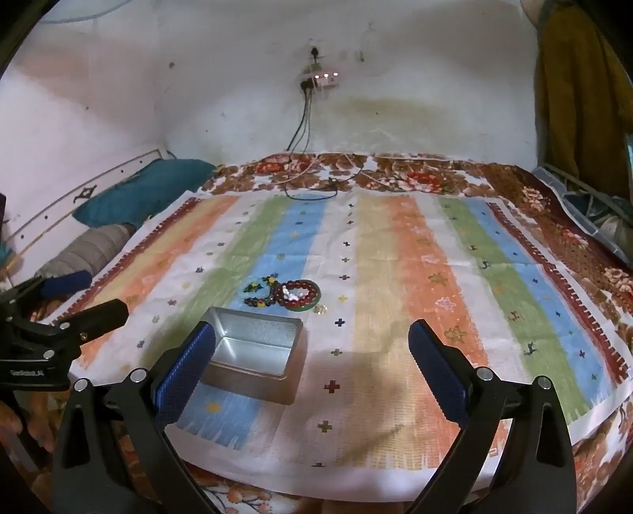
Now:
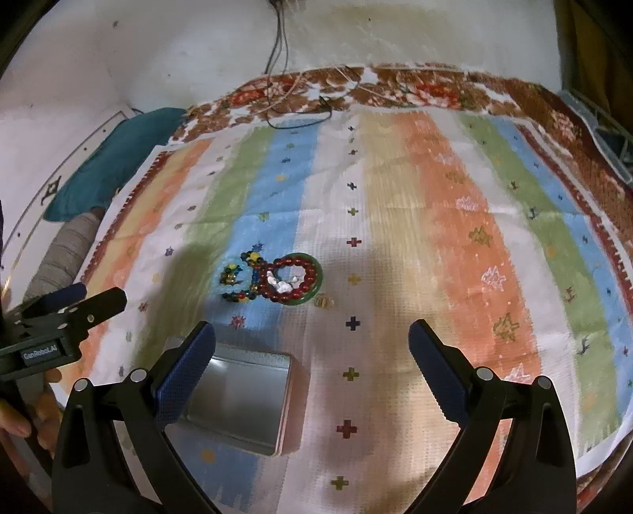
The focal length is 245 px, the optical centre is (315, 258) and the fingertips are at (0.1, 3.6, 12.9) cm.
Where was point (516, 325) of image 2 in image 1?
[464, 333]
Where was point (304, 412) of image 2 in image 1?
[300, 376]
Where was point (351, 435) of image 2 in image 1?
[336, 390]
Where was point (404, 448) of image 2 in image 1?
[377, 405]
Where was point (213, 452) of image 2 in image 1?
[219, 404]
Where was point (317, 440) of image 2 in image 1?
[308, 394]
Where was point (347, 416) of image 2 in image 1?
[333, 378]
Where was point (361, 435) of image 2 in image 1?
[343, 391]
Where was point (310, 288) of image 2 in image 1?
[312, 301]
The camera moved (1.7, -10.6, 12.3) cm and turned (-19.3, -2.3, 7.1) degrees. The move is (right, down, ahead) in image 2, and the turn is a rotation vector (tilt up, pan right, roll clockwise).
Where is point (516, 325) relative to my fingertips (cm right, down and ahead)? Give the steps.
Same point in image 1: (464, 333)
Lens distortion: too large to triangulate
Depth by eye ≈ 21.2 cm
Right of the camera ≈ 24.2 cm
Down from the camera ≈ 8.0 cm
Offset = (right, down, depth) − fingertips = (24.2, 8.0, 21.2) − (0.1, 3.6, 12.9) = (24.1, 4.4, 8.3) cm
Between the fingers? no
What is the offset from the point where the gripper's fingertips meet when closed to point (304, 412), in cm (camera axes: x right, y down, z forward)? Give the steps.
Same point in image 1: (300, 376)
Lens distortion: too large to triangulate
Depth by eye ≈ 20.7 cm
Right of the camera ≈ -1.1 cm
Down from the camera ≈ 15.3 cm
Offset = (right, down, depth) − fingertips = (-1.1, 15.3, 20.7) − (0.1, 3.6, 12.9) = (-1.2, 11.7, 7.8) cm
Between the fingers? no
